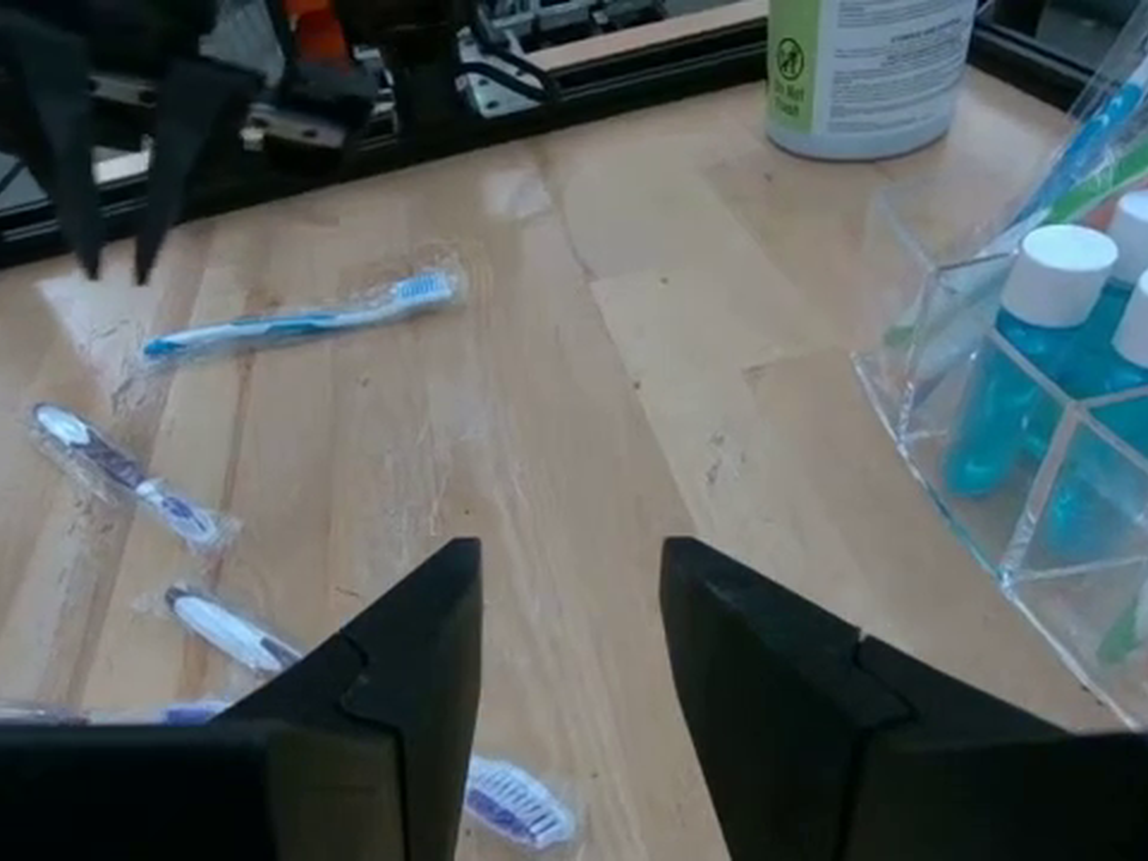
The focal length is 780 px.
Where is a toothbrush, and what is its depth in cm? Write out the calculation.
Location: (422, 290)
Edges: (155, 358), (452, 285)
Size in pixels = sqrt((452 - 155)**2 + (358 - 285)**2) = 306 px
Real size ~ 17.9 cm
Depth = focal length * real size / size in pixels = 780 * 17.9 / 306 = 45.6 cm
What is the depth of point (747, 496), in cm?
29.2
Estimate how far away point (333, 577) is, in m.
0.303
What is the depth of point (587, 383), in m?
0.357
